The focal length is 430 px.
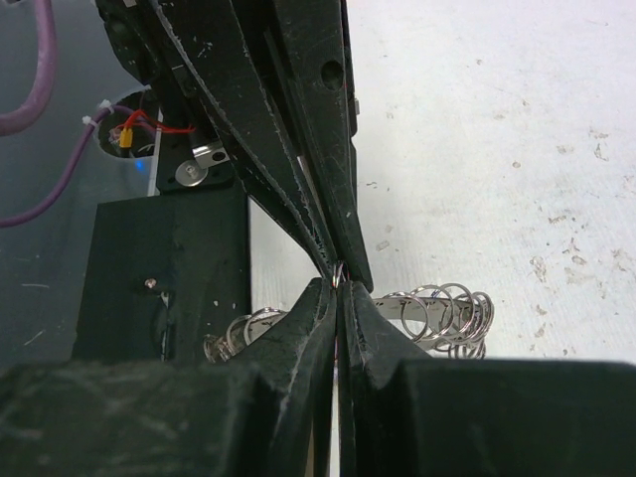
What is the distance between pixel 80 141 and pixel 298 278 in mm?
271

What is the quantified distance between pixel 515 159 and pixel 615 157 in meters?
0.09

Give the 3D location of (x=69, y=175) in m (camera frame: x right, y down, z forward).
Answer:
(-0.236, -0.060, 0.423)

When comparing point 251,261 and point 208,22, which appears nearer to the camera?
point 208,22

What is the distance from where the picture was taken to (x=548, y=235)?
1.107ft

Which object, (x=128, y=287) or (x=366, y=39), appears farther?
(x=366, y=39)

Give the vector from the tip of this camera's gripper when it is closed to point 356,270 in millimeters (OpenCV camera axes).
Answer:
(8, -6, 8)

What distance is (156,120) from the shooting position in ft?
1.40

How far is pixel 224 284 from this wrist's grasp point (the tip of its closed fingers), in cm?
21.7

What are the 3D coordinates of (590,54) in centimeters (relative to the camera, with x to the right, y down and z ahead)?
(28.6, -19.3, 43.1)

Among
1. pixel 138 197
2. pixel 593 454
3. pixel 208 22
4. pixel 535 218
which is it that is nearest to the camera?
pixel 593 454

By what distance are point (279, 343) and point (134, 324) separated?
287 millimetres

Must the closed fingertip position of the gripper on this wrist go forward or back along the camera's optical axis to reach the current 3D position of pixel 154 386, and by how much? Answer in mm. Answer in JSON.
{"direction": "back", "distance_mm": 115}

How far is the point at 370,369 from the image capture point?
0.07 meters

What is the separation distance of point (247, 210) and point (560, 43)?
0.38 m

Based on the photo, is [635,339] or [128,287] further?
[128,287]

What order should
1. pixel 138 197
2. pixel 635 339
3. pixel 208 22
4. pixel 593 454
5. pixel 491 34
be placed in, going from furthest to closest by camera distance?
pixel 491 34, pixel 138 197, pixel 635 339, pixel 208 22, pixel 593 454

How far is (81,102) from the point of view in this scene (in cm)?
47.1

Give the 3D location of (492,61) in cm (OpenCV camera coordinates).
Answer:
(18.3, -18.6, 43.9)

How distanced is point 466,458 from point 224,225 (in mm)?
360

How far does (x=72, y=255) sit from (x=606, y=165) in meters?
0.47

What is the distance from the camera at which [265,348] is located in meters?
0.09

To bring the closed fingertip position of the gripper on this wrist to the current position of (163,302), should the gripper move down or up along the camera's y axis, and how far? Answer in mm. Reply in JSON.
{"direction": "down", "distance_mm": 32}

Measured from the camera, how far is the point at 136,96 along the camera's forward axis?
467 millimetres

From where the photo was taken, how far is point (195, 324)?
0.34 metres

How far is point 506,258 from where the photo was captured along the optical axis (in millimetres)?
332

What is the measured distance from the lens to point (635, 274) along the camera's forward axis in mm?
313
